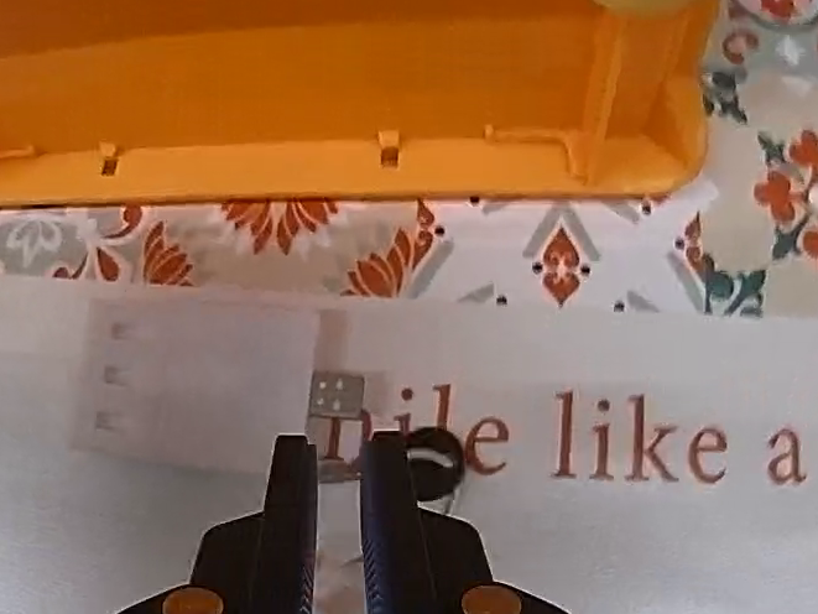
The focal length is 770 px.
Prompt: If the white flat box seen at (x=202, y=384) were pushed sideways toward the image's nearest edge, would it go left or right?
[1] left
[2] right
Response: [1]

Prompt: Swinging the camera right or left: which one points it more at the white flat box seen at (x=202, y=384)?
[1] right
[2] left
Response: [2]

